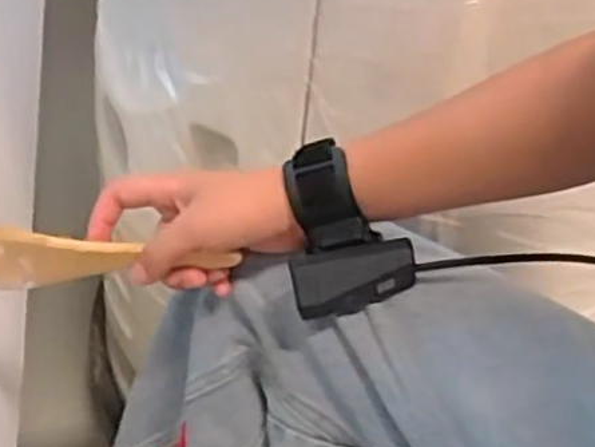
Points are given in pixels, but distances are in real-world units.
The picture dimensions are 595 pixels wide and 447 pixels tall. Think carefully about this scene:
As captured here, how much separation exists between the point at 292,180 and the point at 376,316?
0.091 m

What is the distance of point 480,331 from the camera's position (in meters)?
0.481

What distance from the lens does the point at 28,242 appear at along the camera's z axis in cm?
51.8

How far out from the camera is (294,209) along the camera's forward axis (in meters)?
0.484

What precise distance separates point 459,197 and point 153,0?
0.278 metres

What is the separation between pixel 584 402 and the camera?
45.3 centimetres

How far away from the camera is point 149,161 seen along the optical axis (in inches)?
27.42

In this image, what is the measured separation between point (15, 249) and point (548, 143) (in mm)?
308

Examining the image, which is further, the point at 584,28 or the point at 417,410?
the point at 584,28

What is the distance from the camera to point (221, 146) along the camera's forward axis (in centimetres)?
63.0

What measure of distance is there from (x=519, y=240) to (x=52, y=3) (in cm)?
161.7

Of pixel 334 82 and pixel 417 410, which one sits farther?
pixel 334 82

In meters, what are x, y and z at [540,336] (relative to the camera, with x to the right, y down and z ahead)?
(0.139, 0.064, 0.482)

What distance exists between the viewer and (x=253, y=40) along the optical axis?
573 millimetres

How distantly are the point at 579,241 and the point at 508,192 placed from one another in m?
0.212

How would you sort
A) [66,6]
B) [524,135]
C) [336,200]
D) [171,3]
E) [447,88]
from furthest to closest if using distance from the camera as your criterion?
[66,6] > [171,3] > [447,88] > [336,200] > [524,135]

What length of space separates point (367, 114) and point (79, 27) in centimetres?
159.7

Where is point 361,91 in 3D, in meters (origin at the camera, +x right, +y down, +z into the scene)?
(0.041, -0.081, 0.552)

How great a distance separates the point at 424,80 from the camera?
0.536 m

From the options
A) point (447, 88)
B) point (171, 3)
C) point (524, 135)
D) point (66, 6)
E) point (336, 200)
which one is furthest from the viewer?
point (66, 6)

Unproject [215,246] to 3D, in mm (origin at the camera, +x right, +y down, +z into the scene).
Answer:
(-45, 14, 494)

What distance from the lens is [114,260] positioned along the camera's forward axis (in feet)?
1.679

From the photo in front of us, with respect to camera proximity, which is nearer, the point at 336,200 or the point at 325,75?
the point at 336,200
